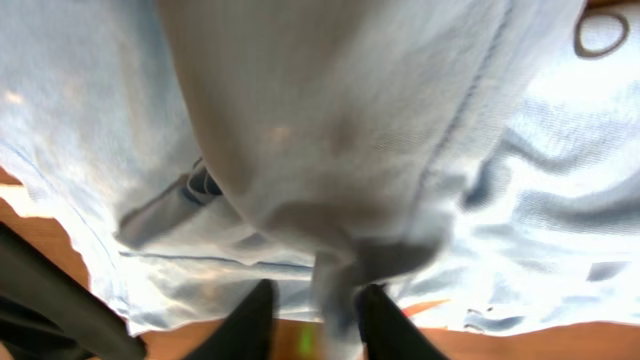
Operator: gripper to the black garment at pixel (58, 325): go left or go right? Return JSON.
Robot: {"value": "left"}
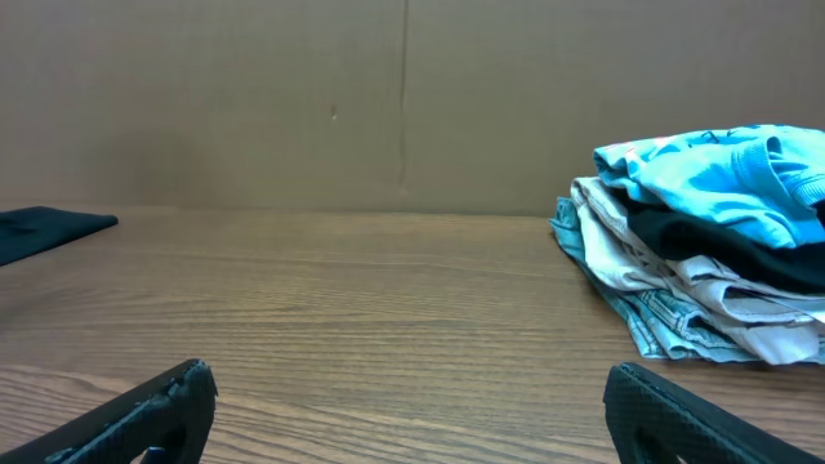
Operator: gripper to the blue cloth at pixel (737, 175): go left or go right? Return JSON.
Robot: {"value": "right"}
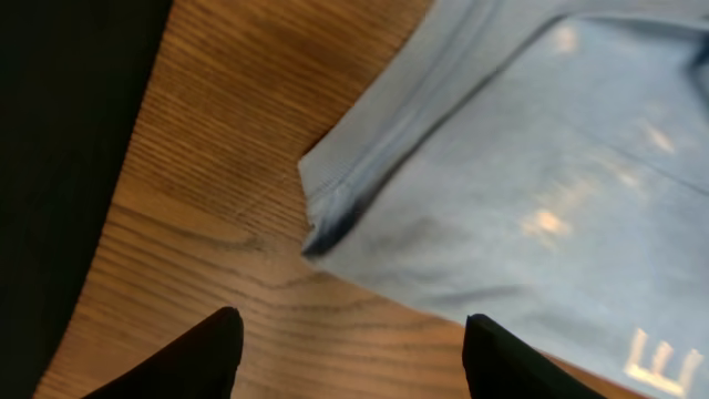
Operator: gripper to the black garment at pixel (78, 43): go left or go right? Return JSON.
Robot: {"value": "left"}
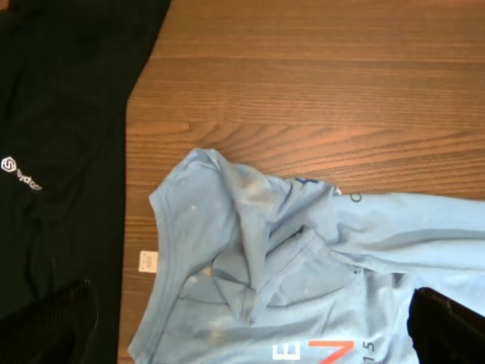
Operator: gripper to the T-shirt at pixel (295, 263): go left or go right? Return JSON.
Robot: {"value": "right"}
